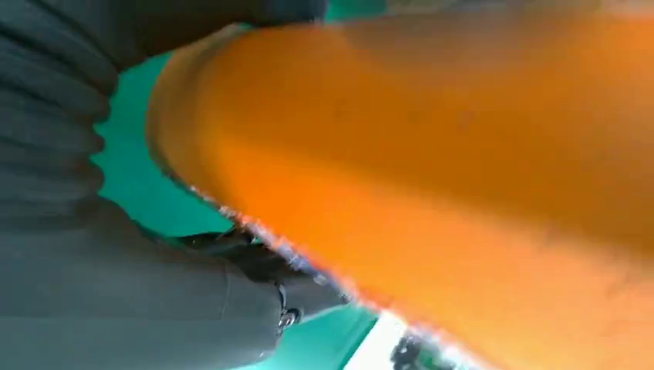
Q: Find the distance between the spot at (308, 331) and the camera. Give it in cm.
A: 55.6 cm
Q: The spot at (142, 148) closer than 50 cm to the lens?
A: yes
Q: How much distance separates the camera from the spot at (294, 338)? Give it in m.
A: 0.531 m
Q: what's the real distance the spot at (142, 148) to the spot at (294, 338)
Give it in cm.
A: 40.5 cm
